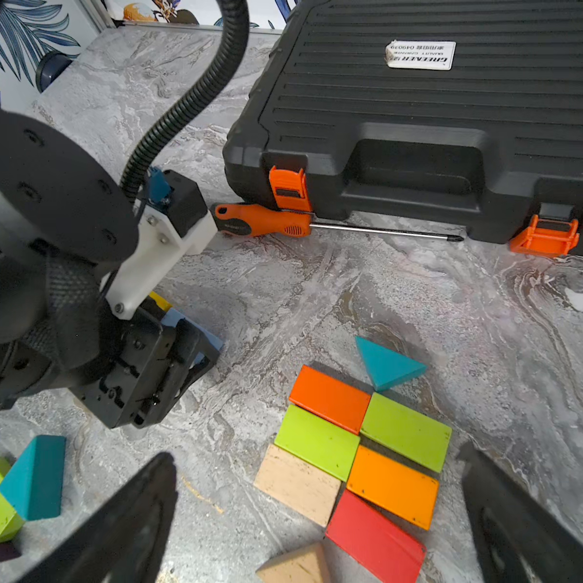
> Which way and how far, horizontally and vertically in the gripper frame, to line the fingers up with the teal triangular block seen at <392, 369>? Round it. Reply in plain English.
Move 2 inches right and 3 inches down.
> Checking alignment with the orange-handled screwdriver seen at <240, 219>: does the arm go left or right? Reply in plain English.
That's left.
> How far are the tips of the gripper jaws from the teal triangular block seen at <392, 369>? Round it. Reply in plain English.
Looks like 6 inches.
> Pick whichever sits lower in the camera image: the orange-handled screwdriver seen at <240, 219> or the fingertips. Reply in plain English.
In the camera image, the fingertips appear lower than the orange-handled screwdriver seen at <240, 219>.
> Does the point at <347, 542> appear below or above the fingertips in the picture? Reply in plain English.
In the picture, the point at <347, 542> is below the fingertips.
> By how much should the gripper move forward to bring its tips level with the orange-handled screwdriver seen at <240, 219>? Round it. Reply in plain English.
Looks like 10 inches.
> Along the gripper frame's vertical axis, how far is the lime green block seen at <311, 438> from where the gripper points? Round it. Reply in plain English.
Move 5 inches down.
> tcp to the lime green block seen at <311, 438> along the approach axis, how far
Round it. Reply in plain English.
Looks like 4 inches.
